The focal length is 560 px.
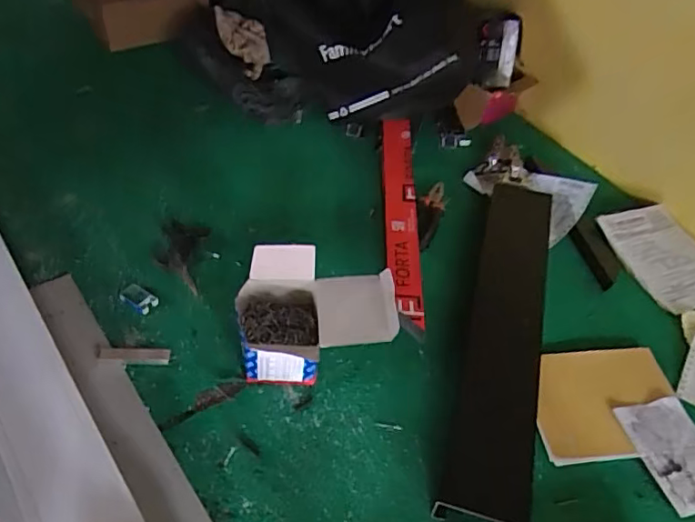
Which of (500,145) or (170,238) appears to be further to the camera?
(500,145)

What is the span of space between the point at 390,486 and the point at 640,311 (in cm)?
51.4

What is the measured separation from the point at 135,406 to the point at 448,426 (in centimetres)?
41.2

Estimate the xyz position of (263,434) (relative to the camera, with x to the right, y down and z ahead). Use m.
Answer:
(-0.108, 0.222, 0.695)

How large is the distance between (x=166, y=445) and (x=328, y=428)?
0.207m

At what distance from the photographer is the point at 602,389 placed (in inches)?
31.26

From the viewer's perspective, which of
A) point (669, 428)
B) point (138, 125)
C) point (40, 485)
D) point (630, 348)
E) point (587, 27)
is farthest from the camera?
point (138, 125)

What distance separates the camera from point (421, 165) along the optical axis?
109.4cm

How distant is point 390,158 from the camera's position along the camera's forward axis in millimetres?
1056

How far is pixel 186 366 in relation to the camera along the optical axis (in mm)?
742

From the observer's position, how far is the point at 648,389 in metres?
0.802

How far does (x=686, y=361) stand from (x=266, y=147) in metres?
0.839

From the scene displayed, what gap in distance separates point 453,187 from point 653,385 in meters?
0.472

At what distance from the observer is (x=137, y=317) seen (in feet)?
2.627

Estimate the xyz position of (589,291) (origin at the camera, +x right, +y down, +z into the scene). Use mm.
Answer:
(391, 53, 939)

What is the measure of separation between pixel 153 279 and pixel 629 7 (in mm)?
933

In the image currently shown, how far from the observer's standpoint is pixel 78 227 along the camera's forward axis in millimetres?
889

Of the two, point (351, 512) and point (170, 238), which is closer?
point (351, 512)

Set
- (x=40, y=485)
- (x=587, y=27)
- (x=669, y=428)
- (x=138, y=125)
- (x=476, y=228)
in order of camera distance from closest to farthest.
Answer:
1. (x=40, y=485)
2. (x=669, y=428)
3. (x=476, y=228)
4. (x=587, y=27)
5. (x=138, y=125)

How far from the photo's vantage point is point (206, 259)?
899 mm

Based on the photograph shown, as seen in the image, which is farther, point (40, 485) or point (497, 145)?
point (497, 145)

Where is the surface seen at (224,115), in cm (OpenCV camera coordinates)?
(-26.0, -30.1, 118.8)

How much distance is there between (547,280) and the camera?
916mm
